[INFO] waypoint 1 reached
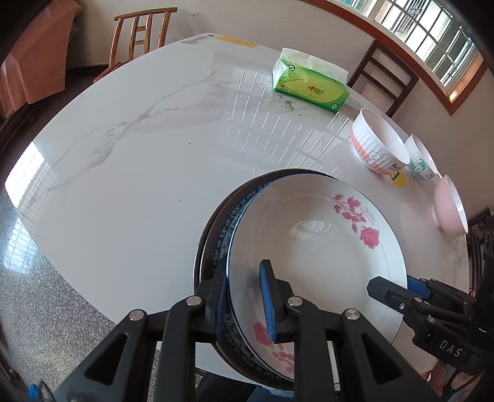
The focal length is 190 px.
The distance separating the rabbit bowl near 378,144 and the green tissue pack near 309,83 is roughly 0.154 metres.
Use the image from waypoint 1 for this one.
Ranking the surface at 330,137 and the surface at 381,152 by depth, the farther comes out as the surface at 330,137.
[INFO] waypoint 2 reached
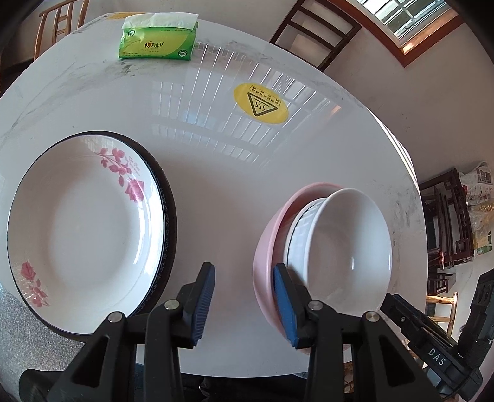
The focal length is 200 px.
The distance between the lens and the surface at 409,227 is 0.393 metres.
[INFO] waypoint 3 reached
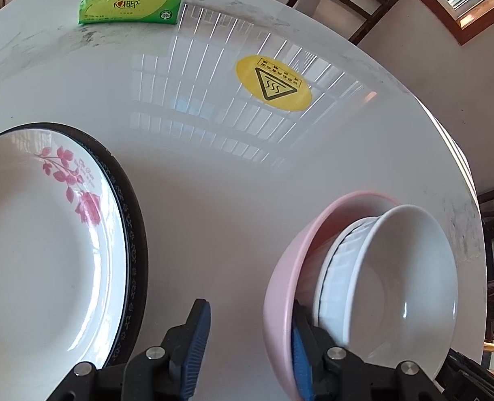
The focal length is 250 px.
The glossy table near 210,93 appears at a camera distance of 0.228 metres.
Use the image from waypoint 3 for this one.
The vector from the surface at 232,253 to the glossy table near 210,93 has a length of 0.156 metres.
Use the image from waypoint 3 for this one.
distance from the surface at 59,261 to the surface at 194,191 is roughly 0.109 metres
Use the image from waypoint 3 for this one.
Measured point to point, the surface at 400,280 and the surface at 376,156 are 0.207 metres apart.
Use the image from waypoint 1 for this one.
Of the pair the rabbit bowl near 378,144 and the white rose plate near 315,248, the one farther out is the rabbit bowl.
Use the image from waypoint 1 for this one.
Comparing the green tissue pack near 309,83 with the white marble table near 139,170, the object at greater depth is the green tissue pack.
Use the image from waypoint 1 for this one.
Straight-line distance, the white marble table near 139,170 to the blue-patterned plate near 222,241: 0.122 metres.
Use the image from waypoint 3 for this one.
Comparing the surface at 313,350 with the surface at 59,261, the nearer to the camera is the surface at 313,350.
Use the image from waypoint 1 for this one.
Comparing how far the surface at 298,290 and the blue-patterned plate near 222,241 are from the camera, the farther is the surface at 298,290.
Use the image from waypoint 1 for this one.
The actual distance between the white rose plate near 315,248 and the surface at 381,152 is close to 0.174 metres.
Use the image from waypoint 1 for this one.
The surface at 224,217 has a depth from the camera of 0.124 metres.
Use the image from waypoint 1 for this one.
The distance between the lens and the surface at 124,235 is 0.140 metres.
